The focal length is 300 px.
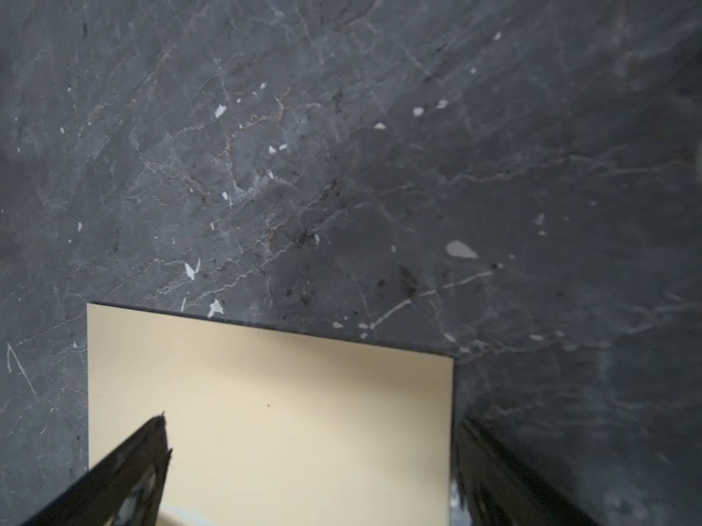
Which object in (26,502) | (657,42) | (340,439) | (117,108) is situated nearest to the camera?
(657,42)

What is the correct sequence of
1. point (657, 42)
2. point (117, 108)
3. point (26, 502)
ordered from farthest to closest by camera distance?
1. point (26, 502)
2. point (117, 108)
3. point (657, 42)

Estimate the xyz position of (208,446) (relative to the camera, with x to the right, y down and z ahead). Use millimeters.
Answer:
(-72, 87, 139)

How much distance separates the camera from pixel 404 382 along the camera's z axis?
0.354 feet

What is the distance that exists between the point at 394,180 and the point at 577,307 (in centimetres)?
6.4

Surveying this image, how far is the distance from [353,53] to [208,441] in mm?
176

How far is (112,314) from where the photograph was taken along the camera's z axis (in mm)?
167

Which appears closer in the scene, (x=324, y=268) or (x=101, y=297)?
(x=324, y=268)

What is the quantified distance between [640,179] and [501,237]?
0.033 metres

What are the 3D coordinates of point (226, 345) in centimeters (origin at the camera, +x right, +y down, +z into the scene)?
(-6.1, 3.7, 13.5)

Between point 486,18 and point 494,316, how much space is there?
0.087 meters

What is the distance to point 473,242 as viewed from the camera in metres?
0.101

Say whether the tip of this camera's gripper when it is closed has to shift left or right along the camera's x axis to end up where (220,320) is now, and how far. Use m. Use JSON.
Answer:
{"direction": "left", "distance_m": 0.051}

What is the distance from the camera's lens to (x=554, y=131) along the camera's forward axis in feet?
0.307

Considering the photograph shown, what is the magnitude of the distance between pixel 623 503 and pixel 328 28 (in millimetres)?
170

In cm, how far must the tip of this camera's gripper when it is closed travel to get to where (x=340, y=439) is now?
2.9

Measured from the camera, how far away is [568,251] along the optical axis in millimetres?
93

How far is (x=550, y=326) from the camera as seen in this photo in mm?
94

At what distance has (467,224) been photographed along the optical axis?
0.101 meters

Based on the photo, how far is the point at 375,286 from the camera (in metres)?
0.111

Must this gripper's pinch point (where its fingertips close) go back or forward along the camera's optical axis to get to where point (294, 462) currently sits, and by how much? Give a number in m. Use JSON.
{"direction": "forward", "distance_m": 0.030}

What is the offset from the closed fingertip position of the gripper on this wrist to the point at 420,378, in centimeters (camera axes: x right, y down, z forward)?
(3.7, -1.3, 1.3)

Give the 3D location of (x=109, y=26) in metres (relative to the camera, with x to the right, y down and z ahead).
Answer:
(-0.150, -0.138, 0.165)

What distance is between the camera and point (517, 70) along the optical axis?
9.6 centimetres

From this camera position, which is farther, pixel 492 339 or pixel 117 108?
pixel 117 108

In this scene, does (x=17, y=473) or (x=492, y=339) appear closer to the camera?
(x=492, y=339)

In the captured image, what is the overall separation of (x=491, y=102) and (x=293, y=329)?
103mm
